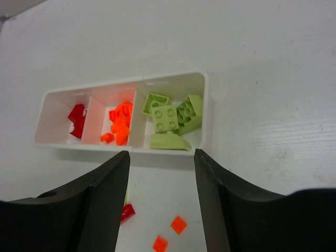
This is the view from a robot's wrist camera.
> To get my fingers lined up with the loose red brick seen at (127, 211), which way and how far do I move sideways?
It's 2.0 in left.
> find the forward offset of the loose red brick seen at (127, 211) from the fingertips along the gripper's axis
0.5 in from the fingertips.
